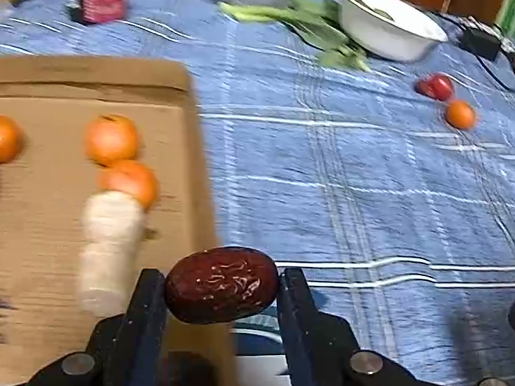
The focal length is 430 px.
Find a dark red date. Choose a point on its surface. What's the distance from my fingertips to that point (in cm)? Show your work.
Where the fingertips would meet: pixel (221, 280), depth ≈ 13.1 cm
Dark red date: pixel (221, 284), depth ≈ 11.3 cm
Ahead = object depth − fingertip depth = 11.3 − 13.1 = -1.8 cm
Right of the fingertips ≈ 0.0 cm
Down from the fingertips ≈ -0.4 cm
Straight-line distance = √(ahead² + right² + down²) = √((-1.8)² + 0.0² + (-0.4)²) = 1.8 cm
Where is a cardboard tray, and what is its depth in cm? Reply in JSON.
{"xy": [57, 76], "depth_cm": 32.0}
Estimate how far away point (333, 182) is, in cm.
31.0
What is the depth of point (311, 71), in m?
0.425
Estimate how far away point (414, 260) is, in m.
0.256
